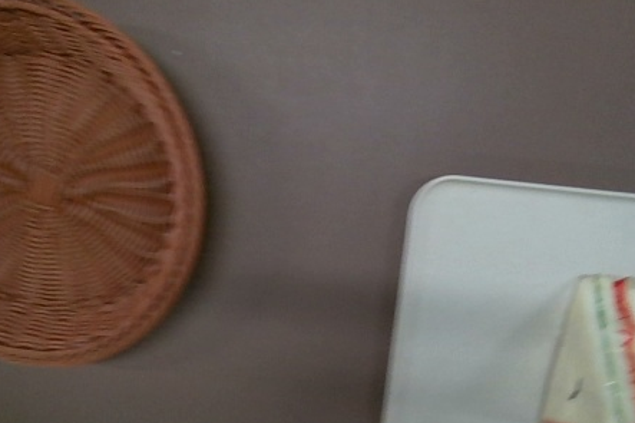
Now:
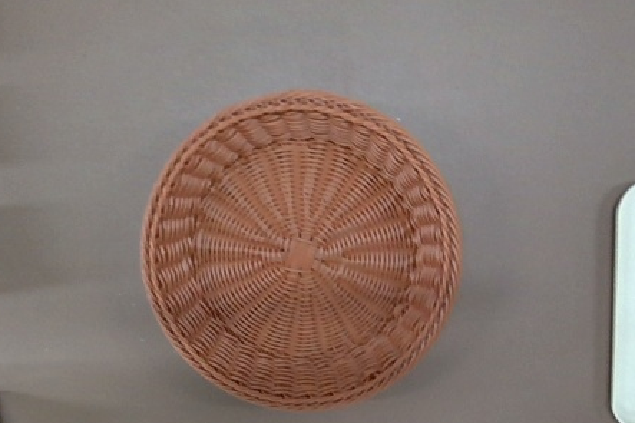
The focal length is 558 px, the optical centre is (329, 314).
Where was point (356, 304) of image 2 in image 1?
[103, 257]
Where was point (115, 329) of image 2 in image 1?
out of view
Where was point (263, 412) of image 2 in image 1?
[1, 358]
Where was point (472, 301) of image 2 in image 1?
[240, 280]
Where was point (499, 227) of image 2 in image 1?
[278, 200]
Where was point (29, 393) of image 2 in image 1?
out of view
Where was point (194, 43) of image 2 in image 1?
out of view
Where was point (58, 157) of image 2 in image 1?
out of view
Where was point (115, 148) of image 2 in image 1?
out of view
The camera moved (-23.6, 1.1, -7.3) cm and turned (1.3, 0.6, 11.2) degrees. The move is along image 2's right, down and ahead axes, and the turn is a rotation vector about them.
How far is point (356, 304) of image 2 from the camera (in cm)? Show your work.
In image 1: (103, 257)
Lens distortion: small
Without the rotation = (103, 257) rotated by (-1.3, -0.6, -11.2) degrees = (91, 315)
Parallax in x = 91 - 356 = -265 px
Pixels from centre = 91 - 329 = -238 px
Depth = (focal length * move right - pixels from centre * move ahead) / parallax = (558 * (-23.6) - (-238) * (-7.3)) / (-265) = (-13168.8 - 1737.4) / (-265) = -14906.2 / (-265) = 56.2 cm
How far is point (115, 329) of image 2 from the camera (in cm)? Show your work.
In image 1: out of view, so can't triangulate
Depth ~ 58.3 cm
